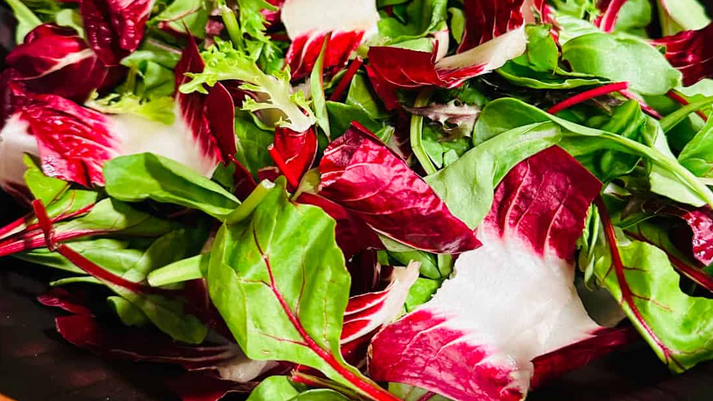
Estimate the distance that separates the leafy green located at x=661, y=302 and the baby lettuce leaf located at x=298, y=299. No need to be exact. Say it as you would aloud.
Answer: Four inches.
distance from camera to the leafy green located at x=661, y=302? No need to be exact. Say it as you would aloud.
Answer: Twelve inches.
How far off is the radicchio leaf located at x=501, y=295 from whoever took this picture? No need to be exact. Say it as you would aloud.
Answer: Thirteen inches.
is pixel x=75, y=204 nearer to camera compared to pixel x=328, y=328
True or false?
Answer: False.
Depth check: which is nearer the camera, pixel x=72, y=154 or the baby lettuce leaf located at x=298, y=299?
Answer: The baby lettuce leaf located at x=298, y=299.
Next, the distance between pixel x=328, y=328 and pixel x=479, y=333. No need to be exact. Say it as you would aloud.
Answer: Two inches.
